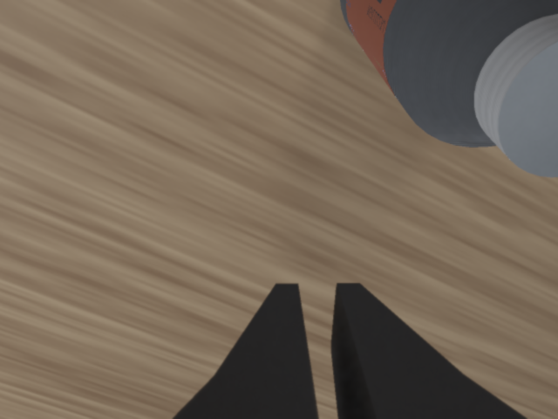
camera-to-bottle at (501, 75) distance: 0.112 m.
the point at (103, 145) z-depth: 0.242 m.
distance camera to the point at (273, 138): 0.246 m.
